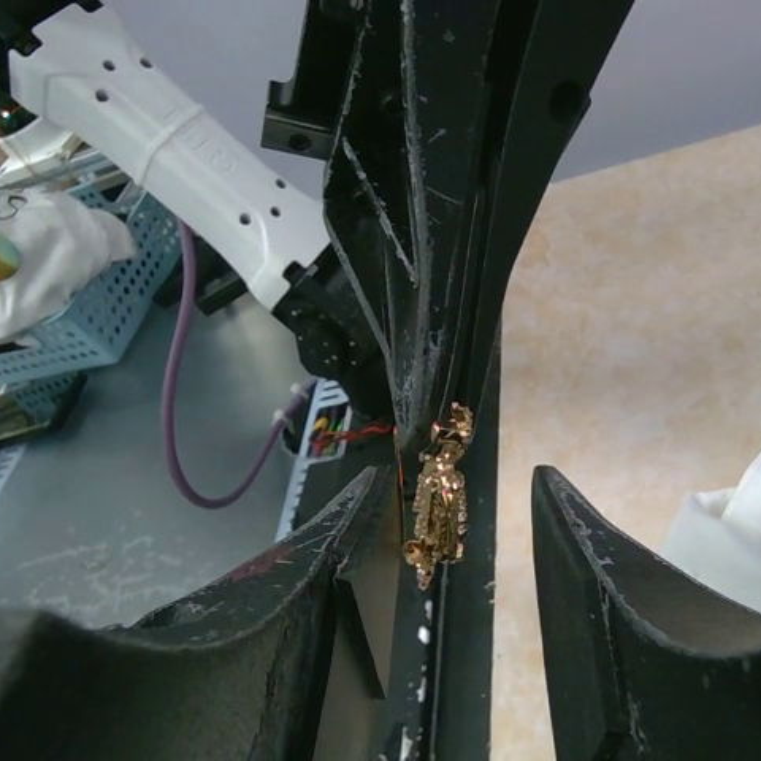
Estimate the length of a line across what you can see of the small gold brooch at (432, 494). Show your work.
True size ≈ 1.1 cm
Edge pixels: (415, 492), (465, 499)
Apparent size = √((465 − 415)² + (499 − 492)²) = 50 px
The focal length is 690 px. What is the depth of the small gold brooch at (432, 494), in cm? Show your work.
Depth = focal length × true size / apparent size = 690 × 1.1 / 50 = 15.2 cm
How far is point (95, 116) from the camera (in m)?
0.388
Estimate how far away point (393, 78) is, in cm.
15.9
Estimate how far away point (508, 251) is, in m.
0.149
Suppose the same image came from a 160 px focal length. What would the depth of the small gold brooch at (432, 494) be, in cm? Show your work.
Depth = focal length × true size / apparent size = 160 × 1.1 / 50 = 3.5 cm
